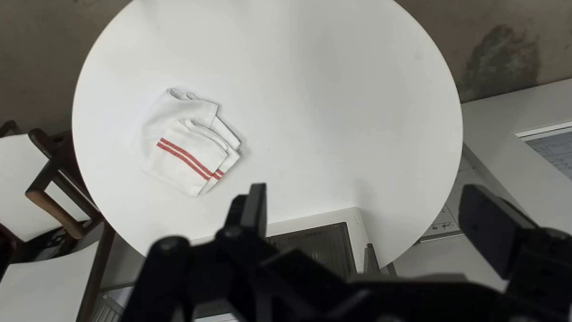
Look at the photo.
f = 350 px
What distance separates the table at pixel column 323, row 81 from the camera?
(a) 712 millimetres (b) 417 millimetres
(a)
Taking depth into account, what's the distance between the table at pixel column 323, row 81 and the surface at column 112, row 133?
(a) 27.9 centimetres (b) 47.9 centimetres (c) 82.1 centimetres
(b)
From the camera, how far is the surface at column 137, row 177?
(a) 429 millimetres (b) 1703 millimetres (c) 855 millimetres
(c)
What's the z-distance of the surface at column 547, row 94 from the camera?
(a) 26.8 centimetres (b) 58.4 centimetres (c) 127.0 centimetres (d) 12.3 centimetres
(c)
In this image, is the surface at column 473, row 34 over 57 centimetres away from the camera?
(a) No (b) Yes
(b)
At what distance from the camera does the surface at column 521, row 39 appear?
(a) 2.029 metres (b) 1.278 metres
(b)
